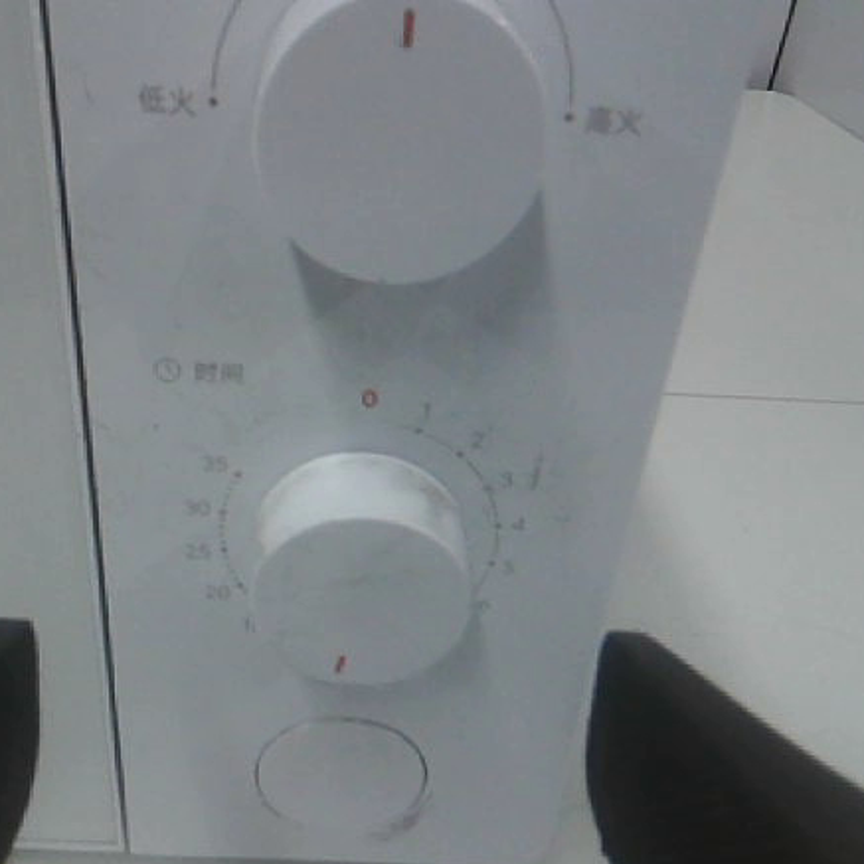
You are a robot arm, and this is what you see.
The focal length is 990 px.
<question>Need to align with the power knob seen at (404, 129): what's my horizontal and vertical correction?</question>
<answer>Right 1.0 cm and up 6.4 cm.</answer>
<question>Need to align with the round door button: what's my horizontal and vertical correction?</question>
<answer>Right 0.5 cm and down 6.5 cm.</answer>
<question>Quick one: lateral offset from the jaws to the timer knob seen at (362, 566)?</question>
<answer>Right 0.7 cm.</answer>
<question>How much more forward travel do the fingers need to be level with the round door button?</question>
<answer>About 6.4 cm.</answer>
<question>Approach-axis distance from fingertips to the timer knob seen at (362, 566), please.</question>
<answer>About 3.7 cm.</answer>
